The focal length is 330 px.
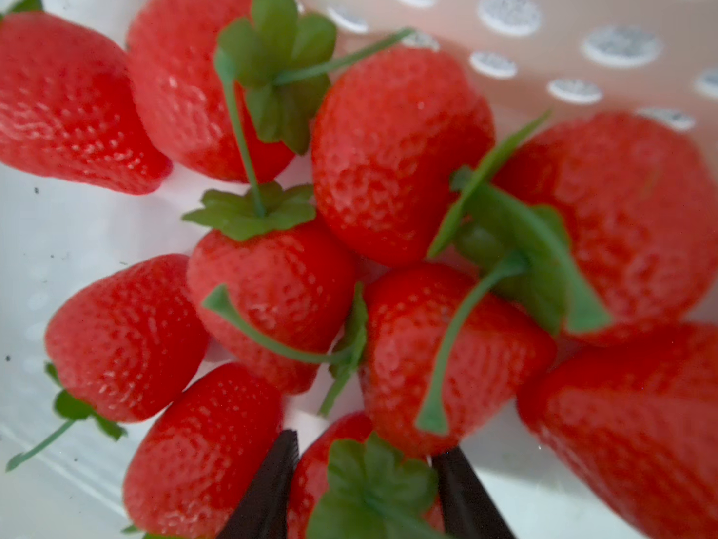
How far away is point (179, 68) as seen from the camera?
0.215 feet

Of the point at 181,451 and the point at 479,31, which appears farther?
the point at 181,451

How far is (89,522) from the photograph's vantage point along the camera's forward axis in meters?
0.141

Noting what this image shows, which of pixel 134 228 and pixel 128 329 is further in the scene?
pixel 134 228

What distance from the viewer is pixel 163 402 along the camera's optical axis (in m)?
0.097

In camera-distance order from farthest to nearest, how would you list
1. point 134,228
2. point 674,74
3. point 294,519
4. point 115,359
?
point 134,228, point 115,359, point 294,519, point 674,74

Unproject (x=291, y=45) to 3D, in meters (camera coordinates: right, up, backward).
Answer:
(-0.013, 0.041, -0.065)

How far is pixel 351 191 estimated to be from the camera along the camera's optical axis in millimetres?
60

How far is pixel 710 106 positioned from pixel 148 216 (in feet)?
0.474

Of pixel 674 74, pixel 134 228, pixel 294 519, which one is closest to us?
pixel 674 74

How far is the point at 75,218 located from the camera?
0.127 metres

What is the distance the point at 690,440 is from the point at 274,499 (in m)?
0.071

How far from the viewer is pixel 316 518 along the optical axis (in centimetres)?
6.5

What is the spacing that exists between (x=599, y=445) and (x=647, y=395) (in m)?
0.011

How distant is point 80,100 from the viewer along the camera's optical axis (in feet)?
0.260

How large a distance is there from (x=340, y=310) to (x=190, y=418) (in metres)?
0.054

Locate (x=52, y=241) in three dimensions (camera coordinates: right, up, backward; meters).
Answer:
(-0.118, 0.010, -0.132)

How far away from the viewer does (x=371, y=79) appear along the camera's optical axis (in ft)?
0.186

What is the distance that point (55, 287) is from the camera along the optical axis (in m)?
0.136

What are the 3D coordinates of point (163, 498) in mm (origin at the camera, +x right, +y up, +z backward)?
(-49, -54, -86)

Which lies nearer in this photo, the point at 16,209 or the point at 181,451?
the point at 181,451

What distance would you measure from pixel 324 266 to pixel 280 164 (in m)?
0.026

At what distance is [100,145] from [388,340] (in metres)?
0.086
